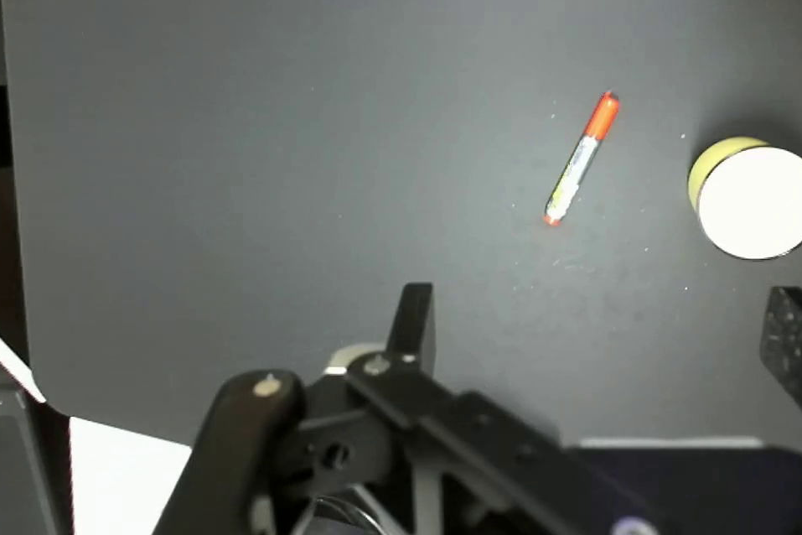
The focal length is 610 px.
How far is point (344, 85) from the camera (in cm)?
60.5
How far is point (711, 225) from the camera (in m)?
0.502
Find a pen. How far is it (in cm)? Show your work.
Pixel: (583, 158)
Opposite edges: (548, 223), (614, 95)
Size in pixels = √((614 − 548)² + (223 − 95)²) = 144 px
Actual size ≈ 13.6 cm
Distance = focal length × actual size ÷ size in pixels = 610 × 13.6 ÷ 144 = 57.6 cm
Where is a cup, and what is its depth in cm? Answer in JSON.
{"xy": [759, 203], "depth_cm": 48.9}
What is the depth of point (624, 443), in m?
0.676
